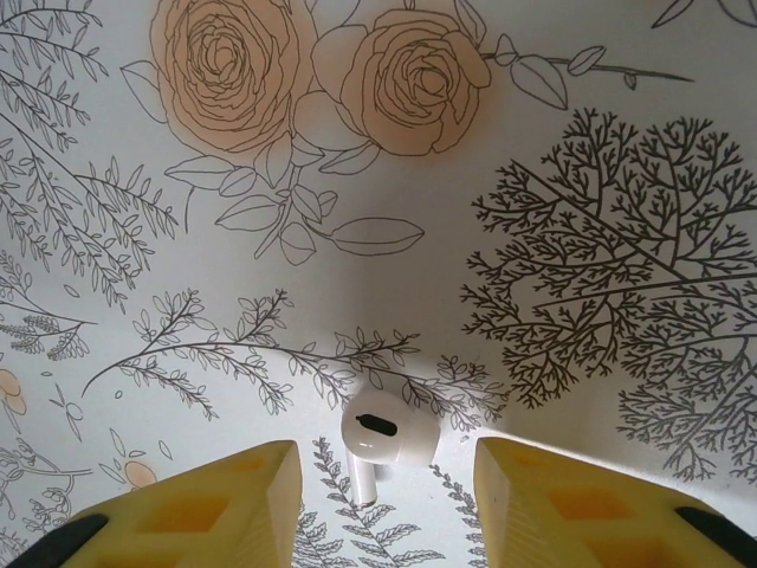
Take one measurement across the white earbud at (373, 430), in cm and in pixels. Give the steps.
Physical span ≈ 1.8 cm
Endpoints: (352, 399), (396, 463)
Span in pixels = √((396 − 352)² + (463 − 399)²) = 78 px
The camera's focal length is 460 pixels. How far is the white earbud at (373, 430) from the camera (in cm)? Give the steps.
Depth = focal length × physical span ÷ span in pixels = 460 × 1.8 ÷ 78 = 10.6 cm
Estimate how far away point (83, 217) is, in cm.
12.4
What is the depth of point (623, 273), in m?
0.085
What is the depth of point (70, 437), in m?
0.155
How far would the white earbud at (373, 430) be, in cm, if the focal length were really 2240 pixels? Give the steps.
Depth = focal length × physical span ÷ span in pixels = 2240 × 1.8 ÷ 78 = 51.7 cm
